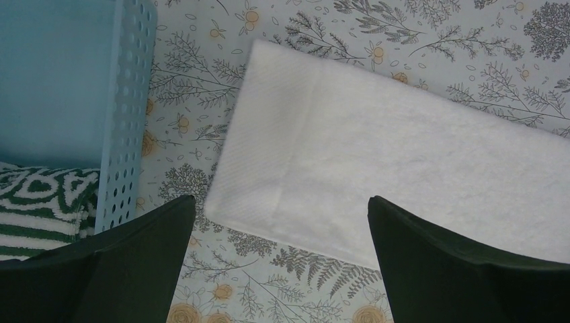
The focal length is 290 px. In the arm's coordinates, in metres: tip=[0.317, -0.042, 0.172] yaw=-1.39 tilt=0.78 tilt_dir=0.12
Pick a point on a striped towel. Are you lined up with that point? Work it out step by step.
Striped towel: pixel (48, 195)
Going straight down, the gripper lands at: (274, 167)
Gap right in the image ≈ -0.188 m
Gap up in the image ≈ -0.015 m
Image right, in the arm's axes = (cos(yaw), sin(yaw)) = (cos(-1.39), sin(-1.39)) = (0.180, -0.984)
Image up, in the arm's axes = (-sin(yaw), cos(yaw)) = (0.984, 0.180)
Move = gap right * image right + gap up * image up = -0.188 * (0.180, -0.984) + (-0.015) * (0.984, 0.180) = (-0.049, 0.182) m
Target = tip + move = (0.317, -0.042) + (-0.049, 0.182) = (0.268, 0.140) m
Length of the move = sqrt((-0.049)^2 + 0.182^2) = 0.188 m
Lined up (within 0.02 m)? 0.188 >= 0.02, so no
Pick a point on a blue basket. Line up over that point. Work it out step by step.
Blue basket: pixel (78, 43)
Going straight down, the gripper lands at: (274, 167)
Gap right in the image ≈ -0.199 m
Gap up in the image ≈ 0.127 m
Image right, in the arm's axes = (cos(yaw), sin(yaw)) = (cos(-1.39), sin(-1.39)) = (0.180, -0.984)
Image up, in the arm's axes = (-sin(yaw), cos(yaw)) = (0.984, 0.180)
Move = gap right * image right + gap up * image up = -0.199 * (0.180, -0.984) + 0.127 * (0.984, 0.180) = (0.089, 0.219) m
Target = tip + move = (0.317, -0.042) + (0.089, 0.219) = (0.406, 0.177) m
Length of the move = sqrt(0.089^2 + 0.219^2) = 0.236 m
Already lined up (within 0.02 m)? 0.236 >= 0.02, so no
